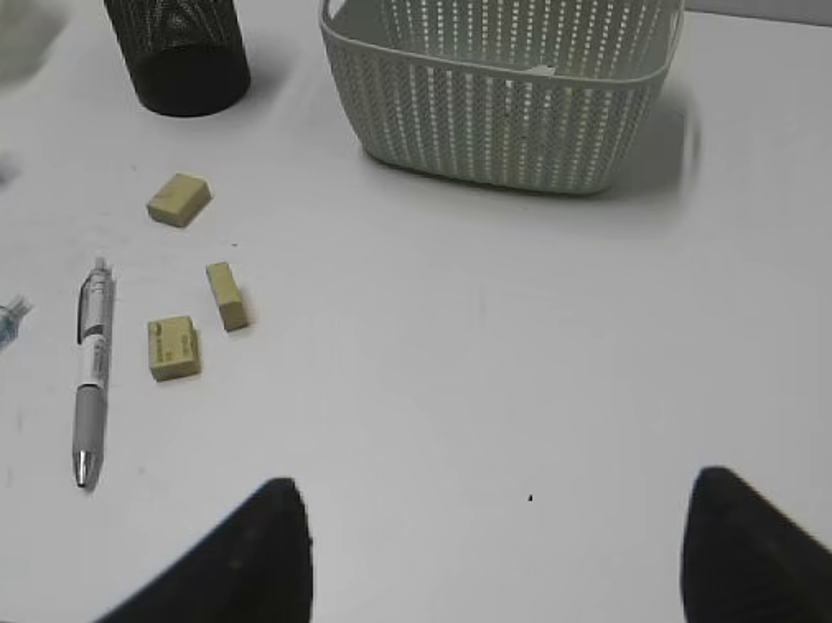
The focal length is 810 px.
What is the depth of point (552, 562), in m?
0.359
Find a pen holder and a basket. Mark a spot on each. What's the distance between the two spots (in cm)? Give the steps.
Pen holder: pixel (182, 45), depth ≈ 51.3 cm
Basket: pixel (526, 94), depth ≈ 44.1 cm
Difference in the image plane ≈ 22.2 cm
Depth difference = 51.3 − 44.1 = 7.2 cm
Straight-line distance = √(difference in the image plane² + depth difference²) = √(22.2² + 7.2²) = 23.3 cm
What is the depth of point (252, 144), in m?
0.527
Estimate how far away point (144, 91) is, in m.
0.535
